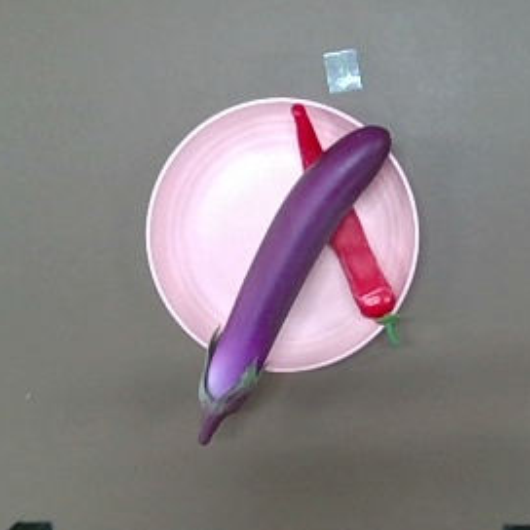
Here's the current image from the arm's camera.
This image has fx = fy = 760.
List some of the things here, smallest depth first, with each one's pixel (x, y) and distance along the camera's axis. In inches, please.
- purple eggplant: [236, 355]; 20.3 in
- red chili pepper: [373, 295]; 20.8 in
- clear plastic piece: [341, 67]; 22.0 in
- pink plate: [213, 201]; 22.2 in

